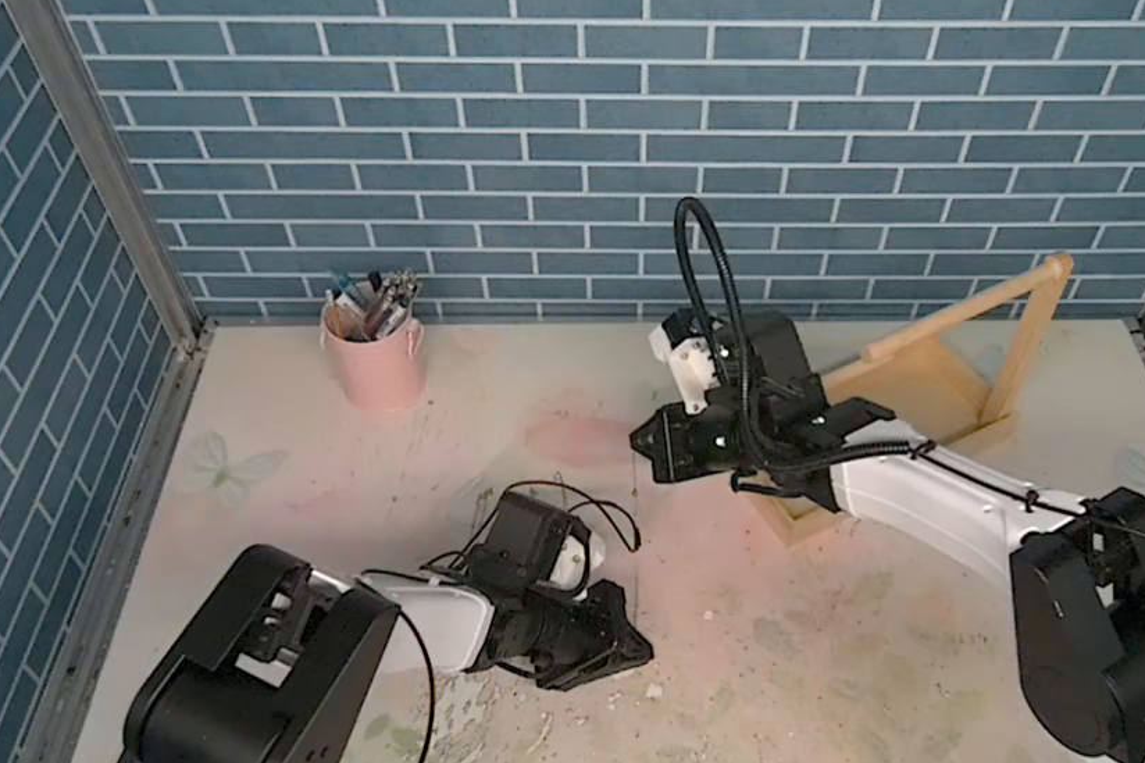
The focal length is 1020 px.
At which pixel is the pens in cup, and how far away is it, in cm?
(380, 303), 102.3 cm
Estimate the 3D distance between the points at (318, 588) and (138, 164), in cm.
73.5
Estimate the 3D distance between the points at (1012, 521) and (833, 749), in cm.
39.5
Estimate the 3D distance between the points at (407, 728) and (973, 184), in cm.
80.8
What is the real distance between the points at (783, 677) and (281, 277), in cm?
73.9
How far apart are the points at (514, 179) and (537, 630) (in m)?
0.515
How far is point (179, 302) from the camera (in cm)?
121.6
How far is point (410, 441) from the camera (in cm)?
112.1
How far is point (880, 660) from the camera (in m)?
0.963
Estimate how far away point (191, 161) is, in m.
1.092
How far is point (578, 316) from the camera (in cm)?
126.0
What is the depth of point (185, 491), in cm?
108.5
